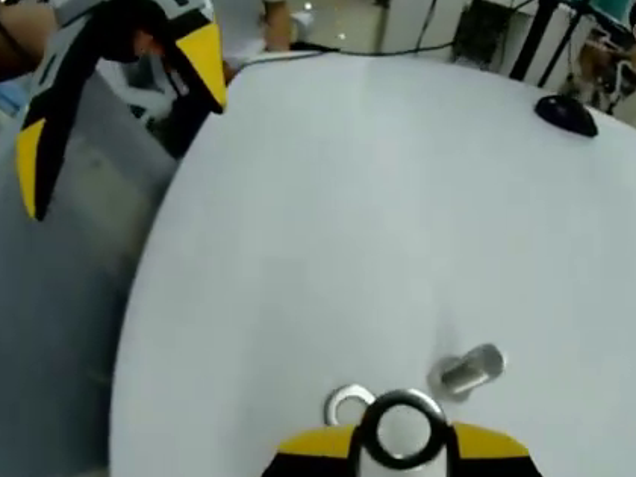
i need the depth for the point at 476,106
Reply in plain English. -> The distance between the lens and the point at 476,106 is 34.7 cm.
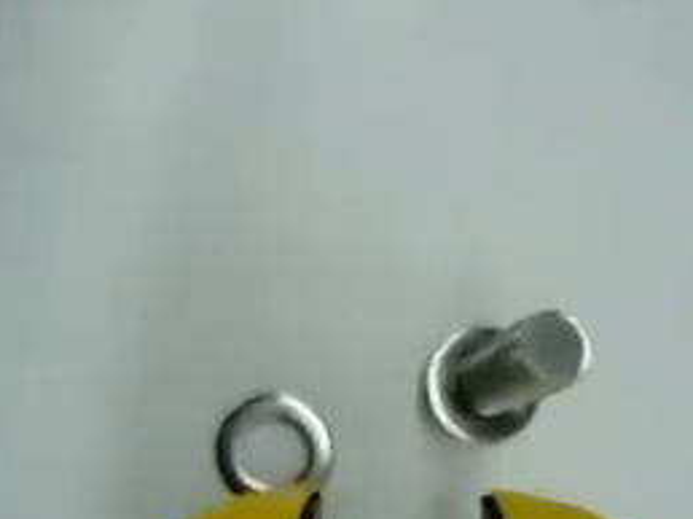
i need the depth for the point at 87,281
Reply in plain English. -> The distance between the lens and the point at 87,281 is 18.3 cm.
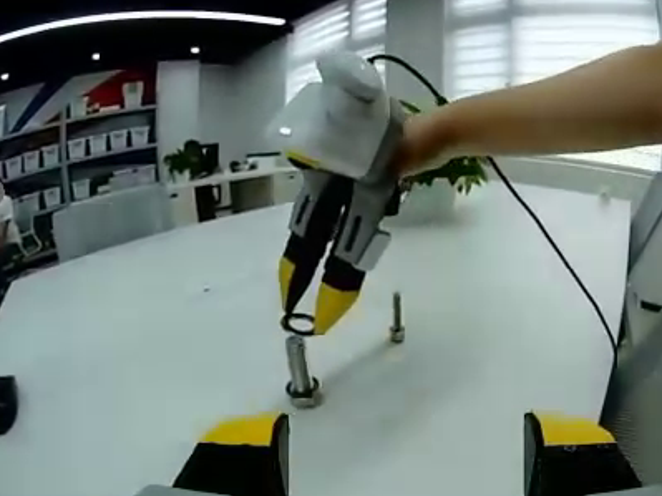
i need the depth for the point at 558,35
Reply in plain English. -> The distance between the lens and the point at 558,35 is 178.7 cm.
